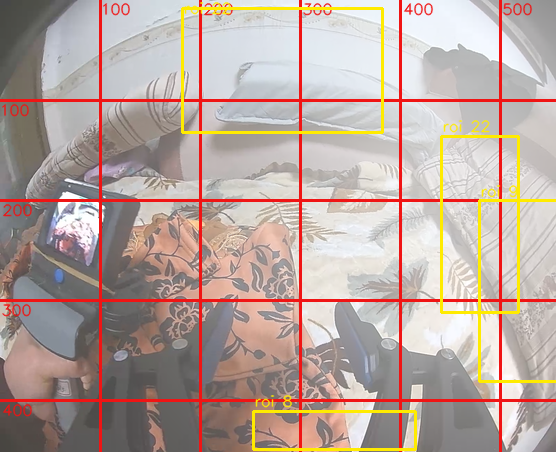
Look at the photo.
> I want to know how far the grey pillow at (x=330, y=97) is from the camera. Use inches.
~14.7 inches
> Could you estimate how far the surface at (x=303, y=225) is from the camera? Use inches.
~15.2 inches
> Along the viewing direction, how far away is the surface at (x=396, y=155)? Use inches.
~19.7 inches
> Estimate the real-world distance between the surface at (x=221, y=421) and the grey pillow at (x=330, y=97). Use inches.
~22.0 inches
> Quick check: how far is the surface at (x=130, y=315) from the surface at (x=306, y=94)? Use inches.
~18.7 inches
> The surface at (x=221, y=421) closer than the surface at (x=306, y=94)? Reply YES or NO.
YES
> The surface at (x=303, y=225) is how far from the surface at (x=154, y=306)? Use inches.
~11.0 inches
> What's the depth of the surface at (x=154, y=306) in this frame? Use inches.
~9.0 inches
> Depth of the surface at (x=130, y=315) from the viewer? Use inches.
~4.8 inches
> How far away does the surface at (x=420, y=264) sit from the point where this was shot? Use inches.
~12.3 inches
